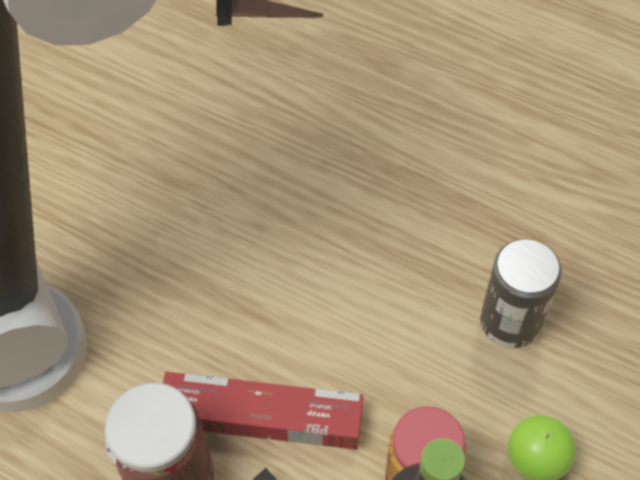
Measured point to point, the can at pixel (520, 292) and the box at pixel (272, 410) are 269 millimeters apart.
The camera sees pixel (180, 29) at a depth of 1348 millimeters.
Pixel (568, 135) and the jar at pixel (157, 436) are 630 millimeters apart.
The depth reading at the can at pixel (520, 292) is 1009 millimeters.
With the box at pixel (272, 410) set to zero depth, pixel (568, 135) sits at 214 millimeters.
